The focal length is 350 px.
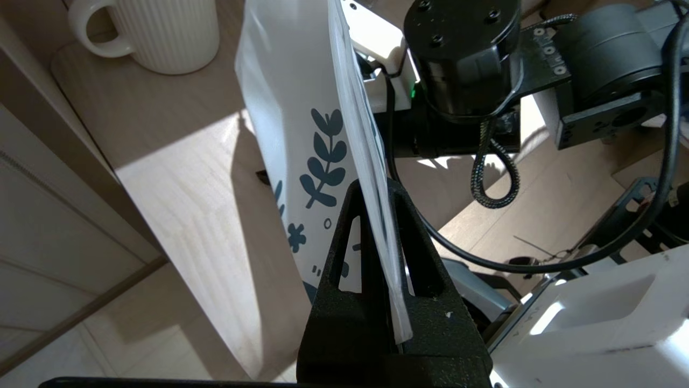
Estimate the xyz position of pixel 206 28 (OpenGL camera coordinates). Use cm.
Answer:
(-13.0, 16.1, -33.8)

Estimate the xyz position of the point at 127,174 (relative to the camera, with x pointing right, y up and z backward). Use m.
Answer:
(-0.186, 0.019, -0.306)

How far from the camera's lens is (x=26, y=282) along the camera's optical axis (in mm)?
673

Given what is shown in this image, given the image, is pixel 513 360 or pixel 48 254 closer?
pixel 513 360

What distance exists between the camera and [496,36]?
18.0 centimetres

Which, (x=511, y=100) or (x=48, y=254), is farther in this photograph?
(x=48, y=254)

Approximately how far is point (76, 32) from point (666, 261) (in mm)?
551

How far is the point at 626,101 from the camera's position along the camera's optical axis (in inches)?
7.84

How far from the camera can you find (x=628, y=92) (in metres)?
0.199

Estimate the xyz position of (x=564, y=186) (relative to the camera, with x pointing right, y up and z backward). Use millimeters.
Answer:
(860, 40, -1353)

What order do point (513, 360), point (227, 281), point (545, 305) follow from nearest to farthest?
1. point (227, 281)
2. point (513, 360)
3. point (545, 305)

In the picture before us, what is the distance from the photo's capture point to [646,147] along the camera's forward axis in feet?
4.347

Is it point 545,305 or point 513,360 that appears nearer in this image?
point 513,360

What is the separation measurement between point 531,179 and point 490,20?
1.317 metres

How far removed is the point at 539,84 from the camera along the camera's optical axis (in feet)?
0.677

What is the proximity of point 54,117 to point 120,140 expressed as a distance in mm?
108

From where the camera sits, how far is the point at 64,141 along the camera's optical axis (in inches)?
9.11

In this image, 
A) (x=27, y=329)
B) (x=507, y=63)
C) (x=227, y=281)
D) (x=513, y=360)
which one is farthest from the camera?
(x=27, y=329)

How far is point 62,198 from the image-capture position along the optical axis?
0.565 m

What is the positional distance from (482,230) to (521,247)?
0.153 m

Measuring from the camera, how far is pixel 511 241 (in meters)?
1.221

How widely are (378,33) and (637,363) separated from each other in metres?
0.308

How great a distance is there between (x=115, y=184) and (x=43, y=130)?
0.087 m
